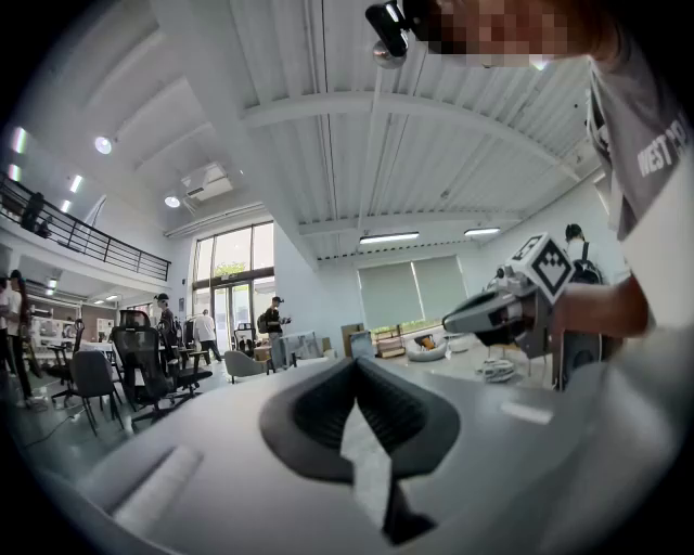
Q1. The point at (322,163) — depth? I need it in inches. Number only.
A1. 64

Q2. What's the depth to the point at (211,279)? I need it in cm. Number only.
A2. 462

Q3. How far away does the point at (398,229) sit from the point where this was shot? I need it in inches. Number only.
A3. 146

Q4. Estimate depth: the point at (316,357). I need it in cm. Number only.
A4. 379

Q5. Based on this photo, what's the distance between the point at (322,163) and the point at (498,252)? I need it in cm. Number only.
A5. 639

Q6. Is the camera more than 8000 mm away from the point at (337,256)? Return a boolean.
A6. False

